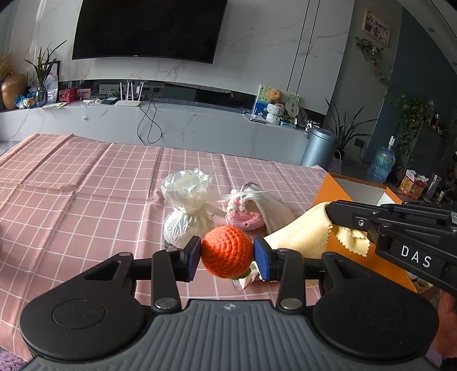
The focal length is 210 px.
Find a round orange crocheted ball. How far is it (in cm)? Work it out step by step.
Location: (226, 246)
Edge pixels: (227, 225), (227, 278)
Size in pixels = 278 - 225 = 53 px
Physical size ≈ 3.8 cm
Distance = focal length × physical size / size in pixels = 210 × 3.8 / 53 = 15.1 cm
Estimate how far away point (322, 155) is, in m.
1.61
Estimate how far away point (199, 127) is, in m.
1.58
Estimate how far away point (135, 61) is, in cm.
141.2
